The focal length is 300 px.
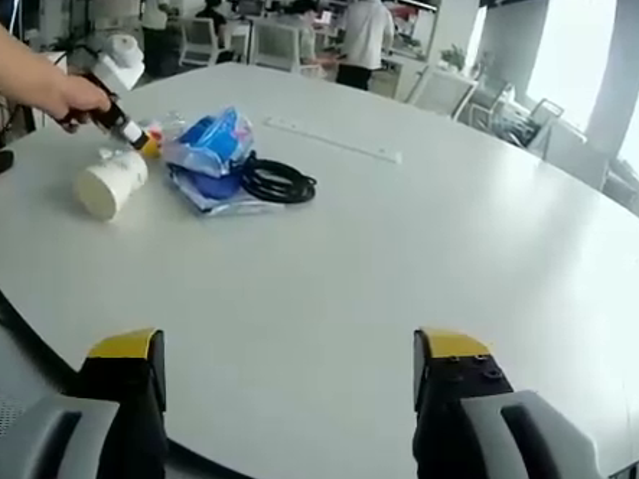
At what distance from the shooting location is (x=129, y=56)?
0.279 m

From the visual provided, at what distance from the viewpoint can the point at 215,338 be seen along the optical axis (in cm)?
24.0

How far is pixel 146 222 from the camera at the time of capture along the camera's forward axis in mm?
320

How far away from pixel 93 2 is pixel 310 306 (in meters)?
5.953

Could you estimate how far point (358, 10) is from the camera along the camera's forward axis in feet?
6.943

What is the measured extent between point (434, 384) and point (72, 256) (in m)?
0.345

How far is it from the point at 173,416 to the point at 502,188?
2.449 ft

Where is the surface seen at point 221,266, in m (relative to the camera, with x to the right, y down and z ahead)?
(-0.100, 0.029, 0.302)

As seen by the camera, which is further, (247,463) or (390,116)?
(390,116)

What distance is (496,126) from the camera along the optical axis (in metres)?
2.284

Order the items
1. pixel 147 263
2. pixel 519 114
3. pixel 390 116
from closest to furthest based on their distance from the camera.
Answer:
pixel 147 263 → pixel 390 116 → pixel 519 114

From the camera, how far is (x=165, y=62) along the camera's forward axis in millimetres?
2776

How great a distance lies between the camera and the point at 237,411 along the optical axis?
0.197m

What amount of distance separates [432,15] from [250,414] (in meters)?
5.949

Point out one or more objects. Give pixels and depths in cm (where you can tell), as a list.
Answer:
- blue packet (211, 143): 39.8 cm
- thin white strip (335, 142): 60.3 cm
- white round table (398, 280): 34.0 cm
- black cable (280, 181)

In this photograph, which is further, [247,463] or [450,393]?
[247,463]

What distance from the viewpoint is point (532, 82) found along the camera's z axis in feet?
9.695

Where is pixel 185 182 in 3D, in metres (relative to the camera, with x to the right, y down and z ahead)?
(-0.182, -0.075, 0.382)
